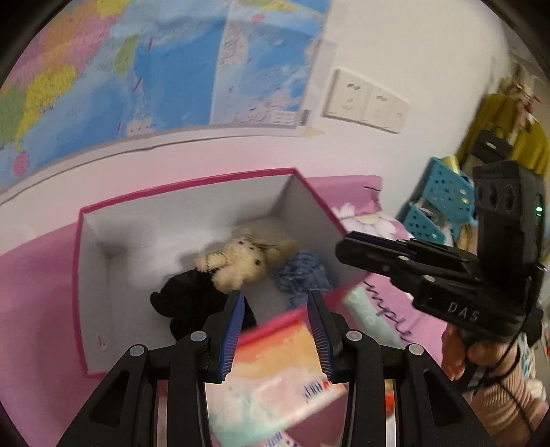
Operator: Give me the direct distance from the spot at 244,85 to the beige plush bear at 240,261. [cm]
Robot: 21 cm
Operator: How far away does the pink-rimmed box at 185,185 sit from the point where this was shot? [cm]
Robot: 22 cm
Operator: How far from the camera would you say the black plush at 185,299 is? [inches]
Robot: 8 in
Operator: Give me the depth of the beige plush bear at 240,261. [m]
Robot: 0.22 m
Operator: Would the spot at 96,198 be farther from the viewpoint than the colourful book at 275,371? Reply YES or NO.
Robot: YES
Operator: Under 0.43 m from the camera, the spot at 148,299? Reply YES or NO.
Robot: YES
